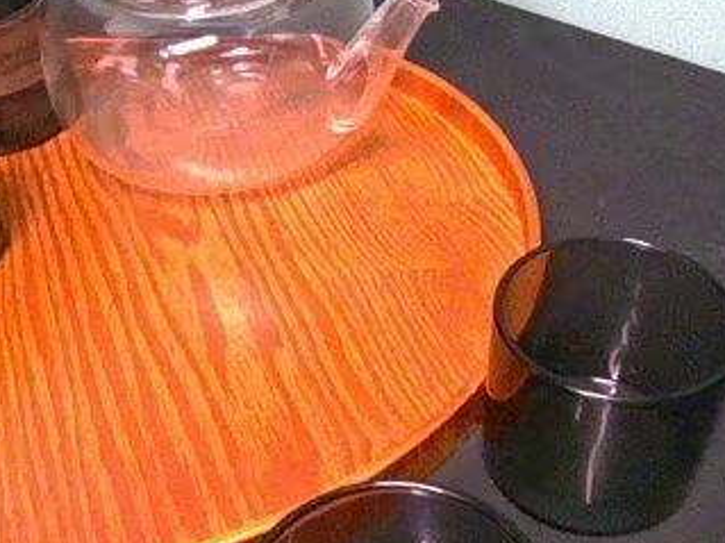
> For this image, determine the depth of point (269, 32). Use inches. Reply in plain English.
14 inches or so.
> From the camera's viewpoint, is point (414, 273) closer in than point (430, 85)? (Y/N)
Y
> Of point (232, 319) and point (62, 146), which has the smaller depth? Reply in plain English.
Point (232, 319), I think.
> At what distance from the camera does point (662, 364) appear in inches? Reply in plain English.
Maybe 11 inches.
> the depth at point (657, 346) in inches? Reply in plain English.
It's 11 inches away.
> If you measured straight from point (269, 32) to point (232, 319) with a ruler, what would you get in inches? Reply in plain English.
4 inches
> Give me the direct distance from point (62, 146) to point (414, 273). Use inches. Reply in plain English.
Close to 7 inches.
